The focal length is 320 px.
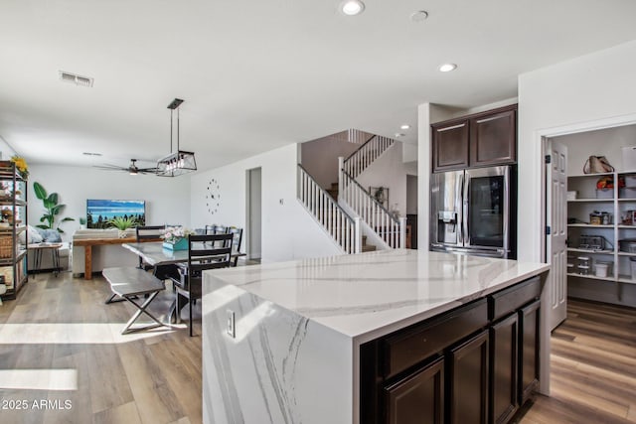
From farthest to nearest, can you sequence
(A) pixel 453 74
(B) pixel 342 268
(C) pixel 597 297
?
(C) pixel 597 297 > (A) pixel 453 74 > (B) pixel 342 268

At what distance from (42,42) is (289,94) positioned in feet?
7.40

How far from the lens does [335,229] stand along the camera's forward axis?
19.0 ft

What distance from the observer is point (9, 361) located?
8.28 feet

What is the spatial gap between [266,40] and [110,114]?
317cm

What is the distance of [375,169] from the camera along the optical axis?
7871 millimetres

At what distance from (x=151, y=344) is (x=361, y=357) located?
2645 mm

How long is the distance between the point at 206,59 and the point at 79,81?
5.10 feet

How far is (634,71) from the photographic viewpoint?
2.63m

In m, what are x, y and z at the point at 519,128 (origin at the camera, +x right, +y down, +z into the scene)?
(2.04, -0.85, 3.27)

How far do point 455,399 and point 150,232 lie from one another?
5.71m

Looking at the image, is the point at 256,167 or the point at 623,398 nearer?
the point at 623,398

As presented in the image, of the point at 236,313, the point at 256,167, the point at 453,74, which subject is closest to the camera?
the point at 236,313

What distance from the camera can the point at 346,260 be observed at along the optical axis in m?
2.09

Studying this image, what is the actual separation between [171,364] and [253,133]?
13.5 ft

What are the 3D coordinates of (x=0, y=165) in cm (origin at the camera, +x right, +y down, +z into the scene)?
(-436, -64, 443)

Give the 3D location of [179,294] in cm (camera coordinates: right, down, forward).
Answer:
(-151, 90, 352)

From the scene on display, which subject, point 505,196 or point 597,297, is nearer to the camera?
point 505,196

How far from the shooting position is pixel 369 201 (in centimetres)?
627

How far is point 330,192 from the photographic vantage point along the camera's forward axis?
817 cm

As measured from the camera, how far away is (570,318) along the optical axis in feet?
11.8

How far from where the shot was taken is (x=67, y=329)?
10.6 feet

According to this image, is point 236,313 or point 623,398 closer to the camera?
point 236,313
